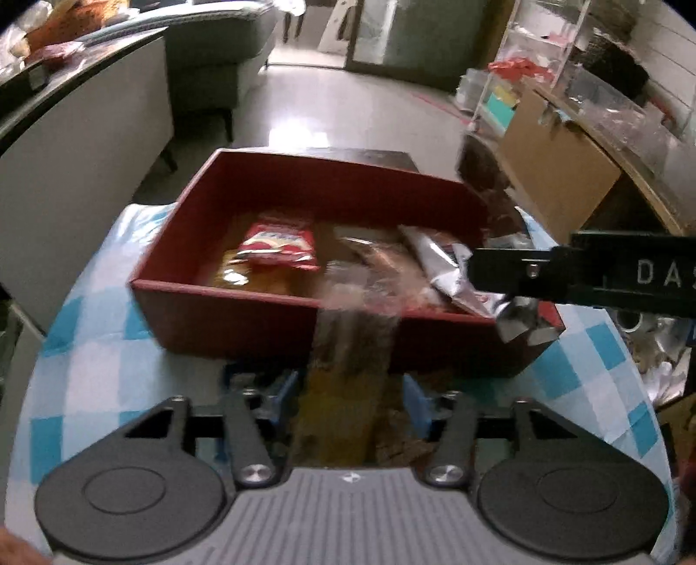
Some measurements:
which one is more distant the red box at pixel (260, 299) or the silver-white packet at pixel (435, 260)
the silver-white packet
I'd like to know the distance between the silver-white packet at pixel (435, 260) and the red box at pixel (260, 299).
158 mm
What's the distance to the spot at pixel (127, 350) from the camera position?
194 mm
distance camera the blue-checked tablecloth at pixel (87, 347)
188 mm
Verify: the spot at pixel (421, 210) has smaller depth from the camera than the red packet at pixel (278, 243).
no
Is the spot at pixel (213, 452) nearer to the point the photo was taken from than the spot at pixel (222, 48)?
yes
